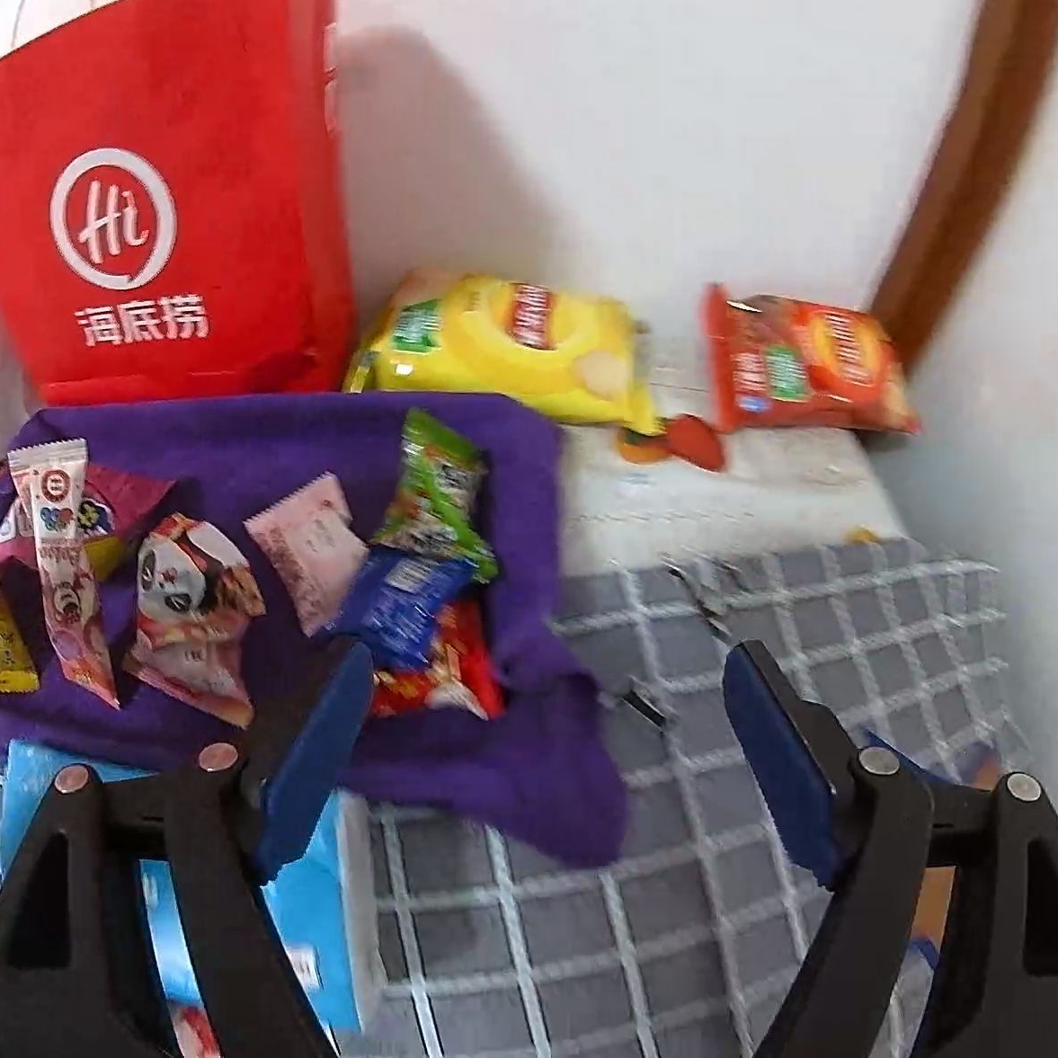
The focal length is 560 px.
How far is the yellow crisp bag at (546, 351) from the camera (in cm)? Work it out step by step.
Physical span ~ 16.6 cm
Edge pixels: (378, 327), (637, 365)
Span in pixels = sqrt((637 - 378)**2 + (365 - 327)**2) = 262 px
Distance = focal length * physical span / span in pixels = 560 * 16.6 / 262 = 35.5 cm
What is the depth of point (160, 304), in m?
0.23
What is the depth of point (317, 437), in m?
0.30
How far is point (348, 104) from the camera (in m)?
0.27
